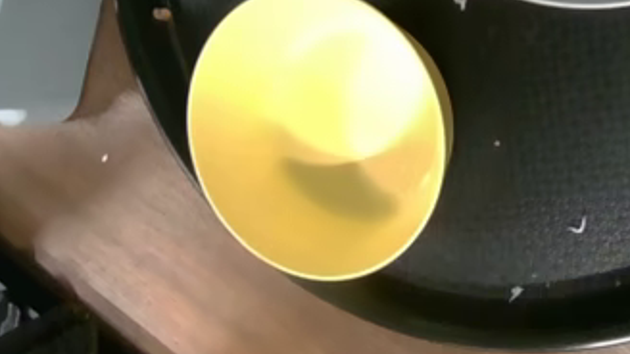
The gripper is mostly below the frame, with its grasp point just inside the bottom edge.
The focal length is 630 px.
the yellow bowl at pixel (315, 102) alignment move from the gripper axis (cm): left: 3.7, down: 4.9
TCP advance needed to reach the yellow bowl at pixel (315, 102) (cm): 20.3
